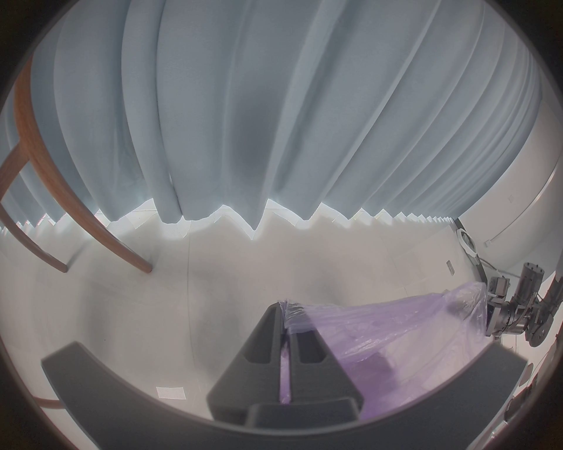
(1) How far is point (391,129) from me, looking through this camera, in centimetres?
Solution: Roughly 31.7cm from the viewpoint.
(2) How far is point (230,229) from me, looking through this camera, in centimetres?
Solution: Roughly 45.1cm from the viewpoint.
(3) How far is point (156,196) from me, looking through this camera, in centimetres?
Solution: Roughly 28.1cm from the viewpoint.
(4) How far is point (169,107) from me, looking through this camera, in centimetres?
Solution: Roughly 16.3cm from the viewpoint.
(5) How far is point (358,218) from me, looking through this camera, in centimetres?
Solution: Roughly 66.5cm from the viewpoint.
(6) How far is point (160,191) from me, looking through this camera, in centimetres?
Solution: Roughly 27.6cm from the viewpoint.
